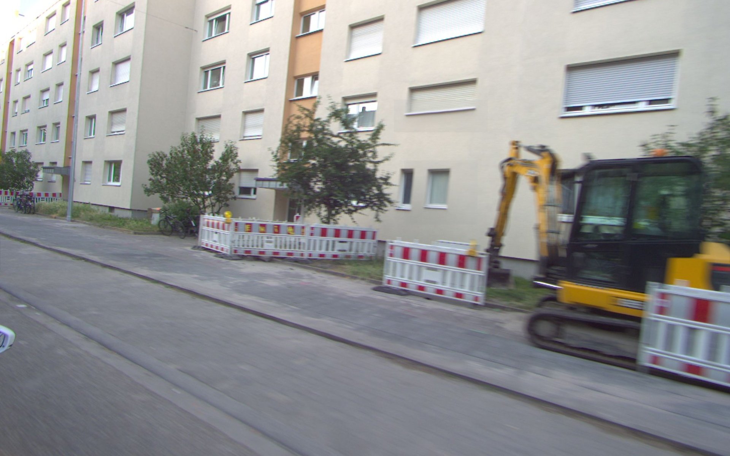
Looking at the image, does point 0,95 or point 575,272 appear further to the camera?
point 0,95

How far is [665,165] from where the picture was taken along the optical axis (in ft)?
15.6

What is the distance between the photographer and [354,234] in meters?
11.1

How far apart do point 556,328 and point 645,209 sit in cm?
186

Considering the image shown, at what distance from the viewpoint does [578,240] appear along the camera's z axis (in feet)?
16.7

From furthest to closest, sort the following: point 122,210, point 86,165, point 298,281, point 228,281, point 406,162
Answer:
point 86,165 → point 122,210 → point 406,162 → point 298,281 → point 228,281

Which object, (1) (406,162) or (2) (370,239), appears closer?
(2) (370,239)

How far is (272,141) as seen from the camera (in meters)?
17.3

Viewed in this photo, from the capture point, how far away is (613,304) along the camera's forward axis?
191 inches

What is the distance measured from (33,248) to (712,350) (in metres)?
14.0

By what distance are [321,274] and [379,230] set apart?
175 inches

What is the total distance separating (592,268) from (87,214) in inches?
884

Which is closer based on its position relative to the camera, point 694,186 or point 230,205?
point 694,186

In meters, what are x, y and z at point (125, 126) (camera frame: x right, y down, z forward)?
(-13.14, -5.87, 20.45)

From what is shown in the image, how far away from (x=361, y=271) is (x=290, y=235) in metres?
2.48

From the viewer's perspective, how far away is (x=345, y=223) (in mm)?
14598

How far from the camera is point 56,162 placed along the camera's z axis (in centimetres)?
2688

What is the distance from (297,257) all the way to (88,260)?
15.9 ft

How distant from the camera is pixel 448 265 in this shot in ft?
24.5

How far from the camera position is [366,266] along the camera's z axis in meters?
10.0

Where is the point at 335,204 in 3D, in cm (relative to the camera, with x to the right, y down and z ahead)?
(-98, -102, 1174)

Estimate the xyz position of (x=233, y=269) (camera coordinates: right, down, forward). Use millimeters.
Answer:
(-3205, 737, 9023)

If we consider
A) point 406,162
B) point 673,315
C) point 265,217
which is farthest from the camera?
point 265,217
